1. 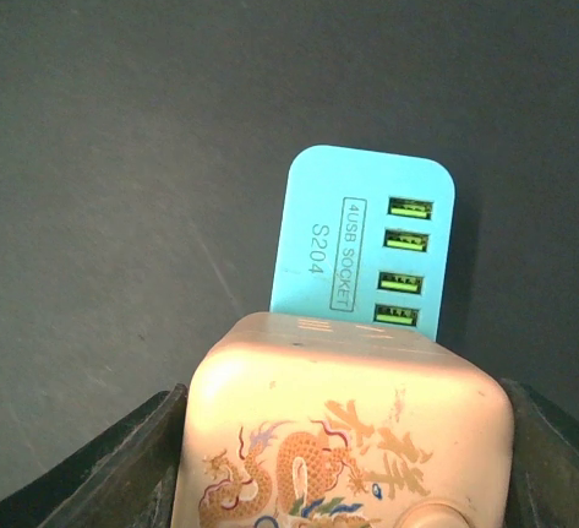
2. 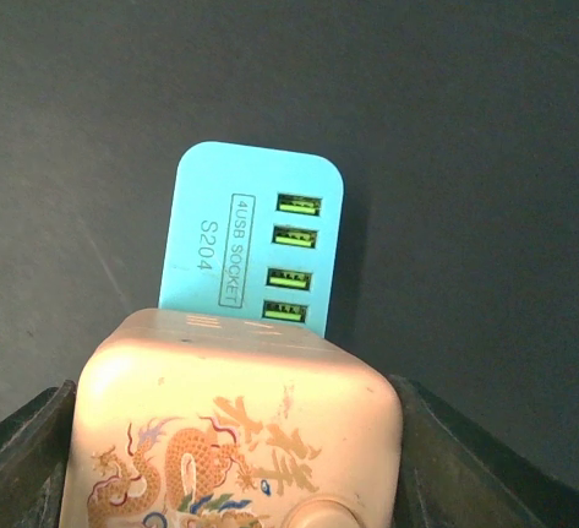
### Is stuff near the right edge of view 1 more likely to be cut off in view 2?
No

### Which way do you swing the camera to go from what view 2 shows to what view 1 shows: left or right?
Left

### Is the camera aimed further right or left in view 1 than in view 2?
Left

